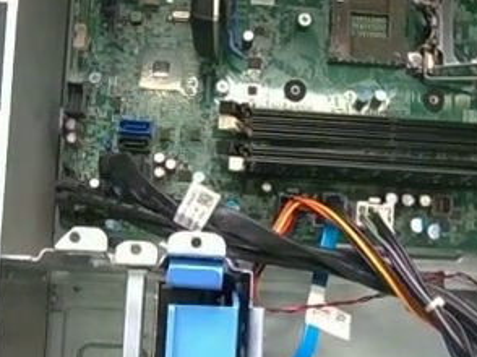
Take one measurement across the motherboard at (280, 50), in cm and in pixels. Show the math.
Real size ≈ 19.5 cm
Opposite edges: (70, 46), (440, 54)
Size in the image = sqrt((440 - 70)^2 + (54 - 46)^2) = 370 px
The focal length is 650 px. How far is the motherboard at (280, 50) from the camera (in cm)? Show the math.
Depth = focal length * real size / size in the image = 650 * 19.5 / 370 = 34.3 cm
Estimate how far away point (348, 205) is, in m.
0.328
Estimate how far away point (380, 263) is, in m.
0.285
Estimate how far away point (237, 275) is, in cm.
20.1
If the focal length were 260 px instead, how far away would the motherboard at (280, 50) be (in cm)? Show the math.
Depth = focal length * real size / size in the image = 260 * 19.5 / 370 = 13.7 cm
